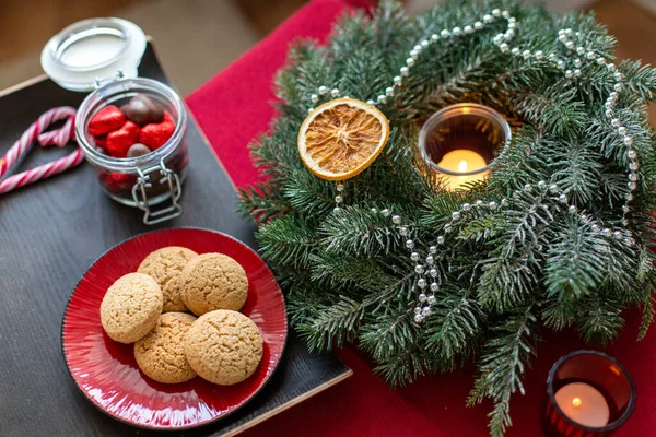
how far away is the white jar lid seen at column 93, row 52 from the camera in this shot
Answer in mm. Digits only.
935
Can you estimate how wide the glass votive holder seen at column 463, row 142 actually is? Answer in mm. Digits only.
68
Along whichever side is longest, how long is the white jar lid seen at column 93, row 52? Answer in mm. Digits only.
96
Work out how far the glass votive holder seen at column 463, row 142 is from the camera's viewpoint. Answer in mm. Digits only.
870
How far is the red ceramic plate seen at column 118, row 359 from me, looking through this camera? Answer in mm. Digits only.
811
